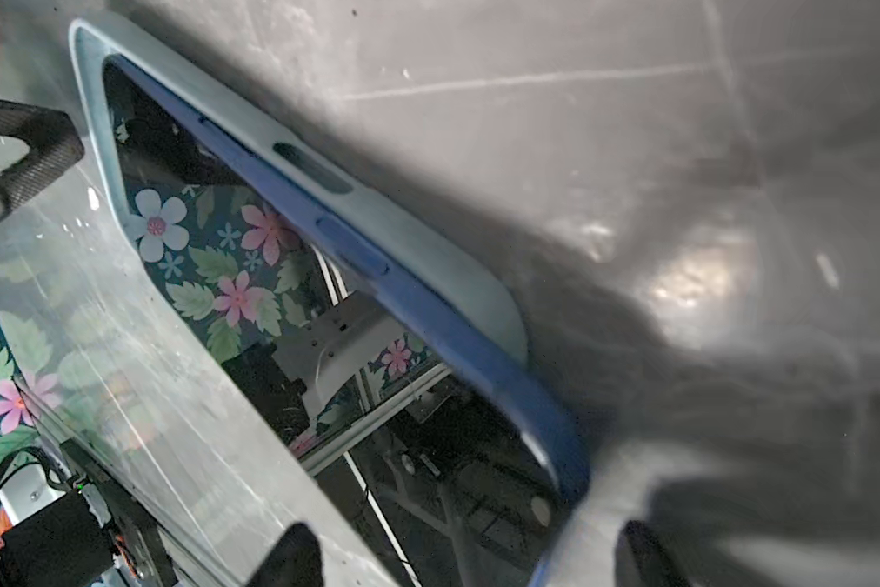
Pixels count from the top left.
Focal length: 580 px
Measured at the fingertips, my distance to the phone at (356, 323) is 41 mm.
